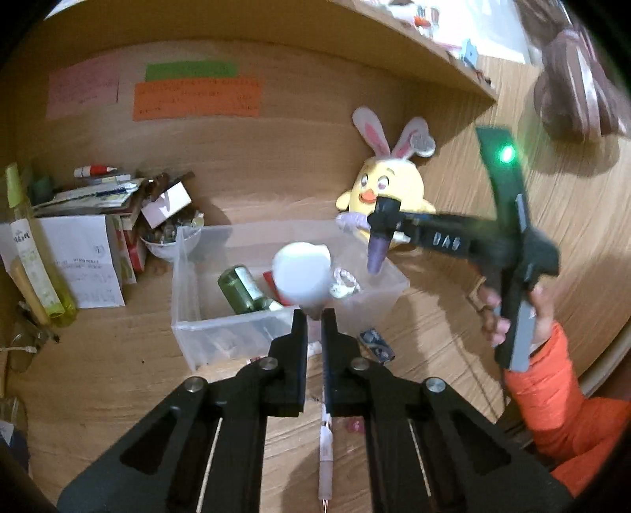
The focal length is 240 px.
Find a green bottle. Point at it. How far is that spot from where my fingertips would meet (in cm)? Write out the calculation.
Where the fingertips would meet: at (315, 318), depth ≈ 13.1 cm
Green bottle: at (241, 290), depth ≈ 25.6 cm
Forward = object depth - fingertip depth = 25.6 - 13.1 = 12.5 cm
Right of the fingertips ≈ -8.1 cm
Down from the fingertips ≈ 0.4 cm
Distance = √(forward² + right² + down²) = √(12.5² + (-8.1)² + 0.4²) = 14.9 cm
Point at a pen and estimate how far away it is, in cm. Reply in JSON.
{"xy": [325, 454], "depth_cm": 15.8}
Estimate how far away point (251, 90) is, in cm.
31.3
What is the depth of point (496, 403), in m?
0.21
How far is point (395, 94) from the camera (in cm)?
41.8
